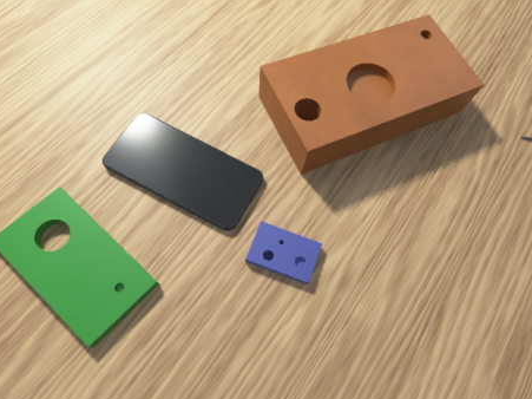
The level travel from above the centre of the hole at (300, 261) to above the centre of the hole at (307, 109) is 14.5 cm.
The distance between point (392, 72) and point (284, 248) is 21.9 cm.
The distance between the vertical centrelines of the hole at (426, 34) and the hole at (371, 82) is 10.2 cm.
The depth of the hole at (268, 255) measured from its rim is 0.8 cm.
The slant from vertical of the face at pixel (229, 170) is 90 deg.
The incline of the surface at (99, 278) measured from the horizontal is 0 deg.
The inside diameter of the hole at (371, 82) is 5.3 cm.
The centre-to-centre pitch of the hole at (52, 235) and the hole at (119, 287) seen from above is 8.0 cm.
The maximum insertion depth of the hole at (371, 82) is 0.9 cm.
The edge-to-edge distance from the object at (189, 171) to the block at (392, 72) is 3.9 cm.
